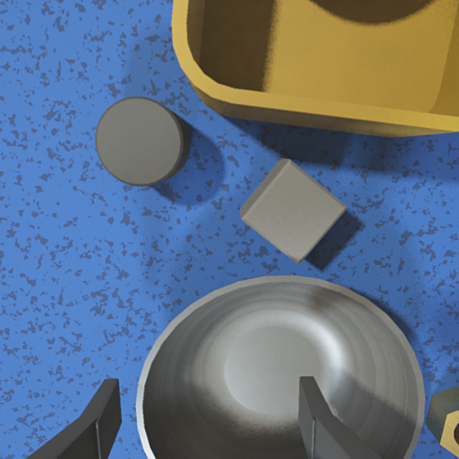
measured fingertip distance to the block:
93 mm
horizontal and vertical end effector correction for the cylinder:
28 mm left, then 114 mm up
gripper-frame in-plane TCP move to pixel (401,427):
94 mm right, then 25 mm down
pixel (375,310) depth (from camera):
175 mm
